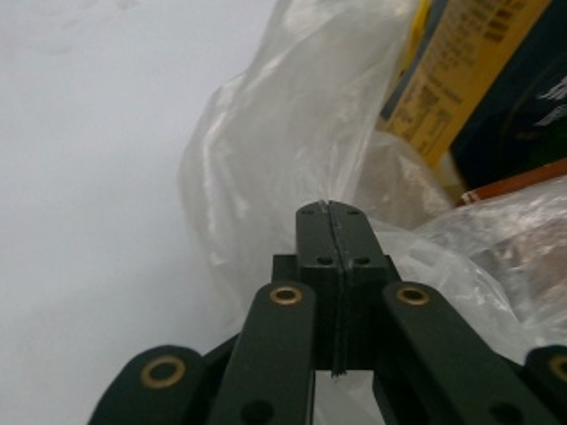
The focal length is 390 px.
**Question:** Which of the two, the spot at (225, 32) or the spot at (447, 200), is further from the camera?
(1) the spot at (225, 32)
(2) the spot at (447, 200)
**Answer:** (1) the spot at (225, 32)

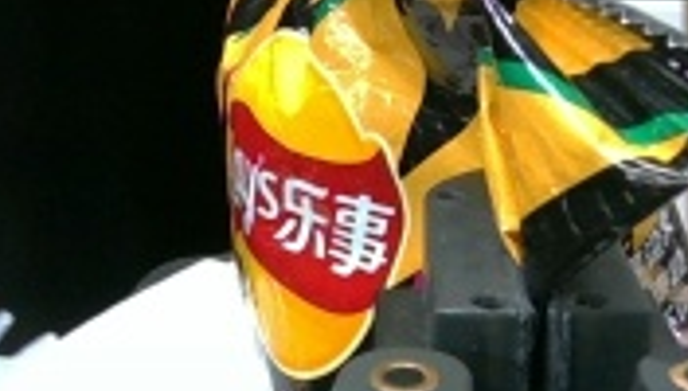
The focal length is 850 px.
**Question:** Which of the two, the spot at (564, 72) or the spot at (424, 181), is further from the camera?
(1) the spot at (424, 181)
(2) the spot at (564, 72)
**Answer:** (1) the spot at (424, 181)

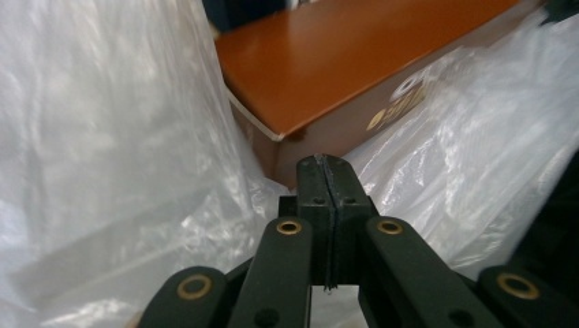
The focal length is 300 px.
**Question:** Which of the two, the spot at (332, 237) or the spot at (183, 207), is further from the camera?
(1) the spot at (183, 207)
(2) the spot at (332, 237)
**Answer:** (1) the spot at (183, 207)

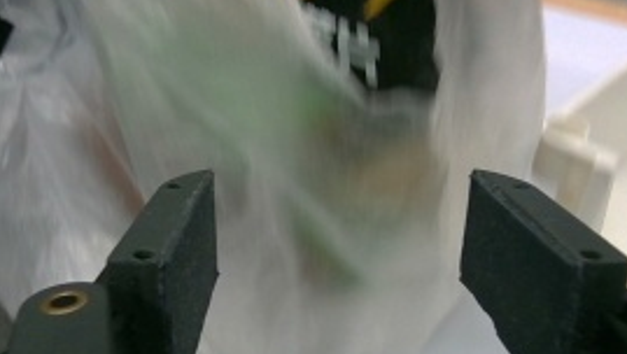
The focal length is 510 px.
**Question:** Which of the two, the spot at (555, 350) or the spot at (576, 112), is further from the camera?
(1) the spot at (555, 350)
(2) the spot at (576, 112)
**Answer:** (2) the spot at (576, 112)

